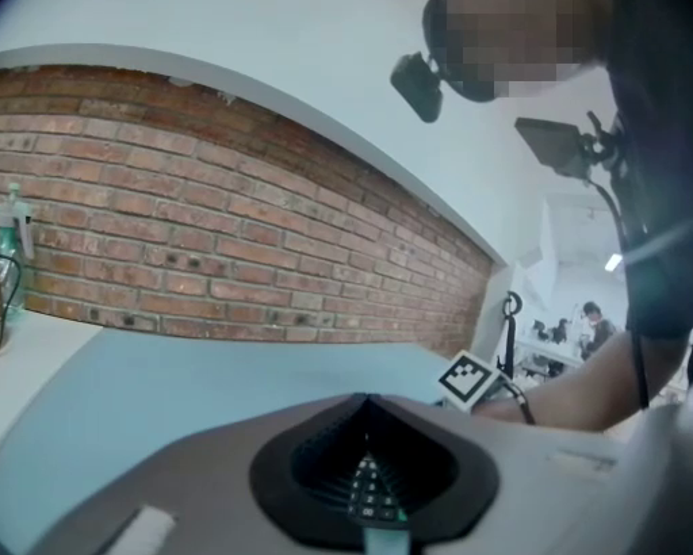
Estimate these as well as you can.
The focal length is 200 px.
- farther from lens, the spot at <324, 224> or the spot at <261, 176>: The spot at <324, 224>.
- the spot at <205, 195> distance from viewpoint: 453 millimeters.
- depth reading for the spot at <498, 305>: 1335 millimeters.
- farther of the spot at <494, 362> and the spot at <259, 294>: The spot at <494, 362>.
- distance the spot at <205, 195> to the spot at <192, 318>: 313 millimeters.
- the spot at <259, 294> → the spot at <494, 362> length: 1640 millimeters.
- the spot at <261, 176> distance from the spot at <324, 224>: 225 millimeters.
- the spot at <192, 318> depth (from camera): 473 millimeters.
